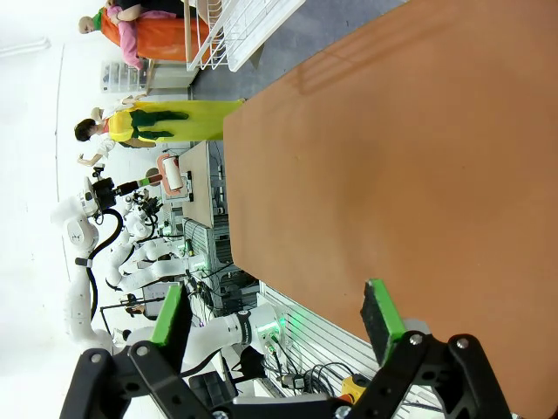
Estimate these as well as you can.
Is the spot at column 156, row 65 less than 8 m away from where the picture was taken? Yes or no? yes
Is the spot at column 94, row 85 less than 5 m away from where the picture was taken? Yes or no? yes
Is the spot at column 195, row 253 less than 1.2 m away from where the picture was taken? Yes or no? no
